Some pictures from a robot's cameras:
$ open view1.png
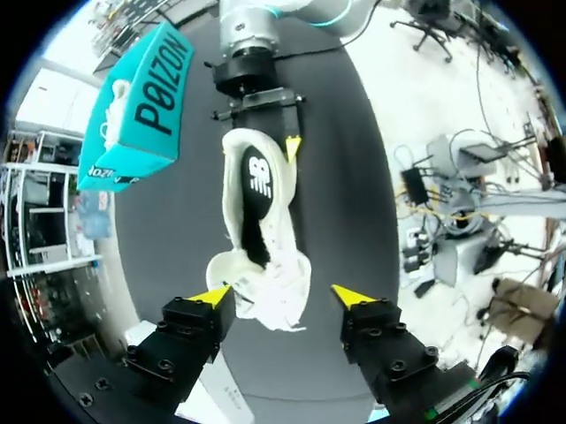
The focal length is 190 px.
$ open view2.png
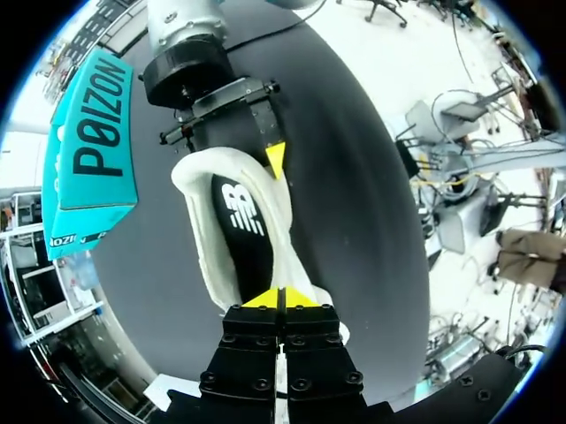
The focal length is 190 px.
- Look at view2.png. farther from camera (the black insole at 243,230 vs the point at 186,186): The black insole at 243,230.
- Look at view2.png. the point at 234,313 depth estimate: 82 millimeters.
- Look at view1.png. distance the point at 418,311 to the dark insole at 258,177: 1329 millimeters.
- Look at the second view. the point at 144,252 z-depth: 256 millimeters.
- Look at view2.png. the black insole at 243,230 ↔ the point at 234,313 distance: 116 millimeters.
